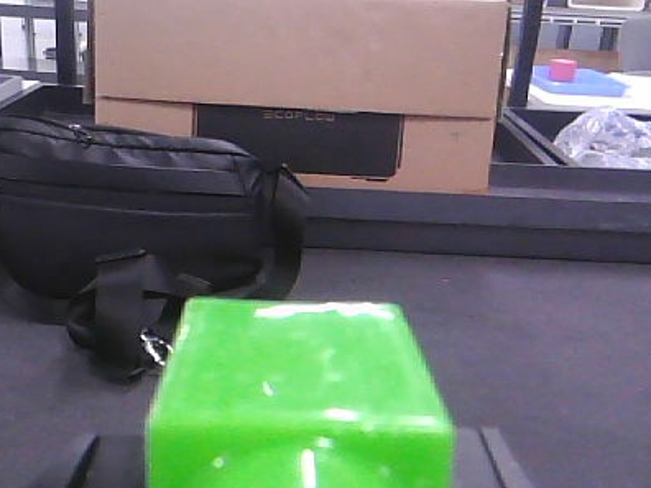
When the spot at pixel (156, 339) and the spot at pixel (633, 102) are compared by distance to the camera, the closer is the spot at pixel (156, 339).
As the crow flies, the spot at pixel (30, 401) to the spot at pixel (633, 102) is 1.819 metres.
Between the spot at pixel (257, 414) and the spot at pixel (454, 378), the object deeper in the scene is the spot at pixel (454, 378).
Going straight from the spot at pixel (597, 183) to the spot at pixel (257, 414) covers 1.139 metres.
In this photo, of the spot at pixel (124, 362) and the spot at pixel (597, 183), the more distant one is the spot at pixel (597, 183).
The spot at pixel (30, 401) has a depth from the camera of 0.603 metres.
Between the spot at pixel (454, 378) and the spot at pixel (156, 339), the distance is 0.250 metres.
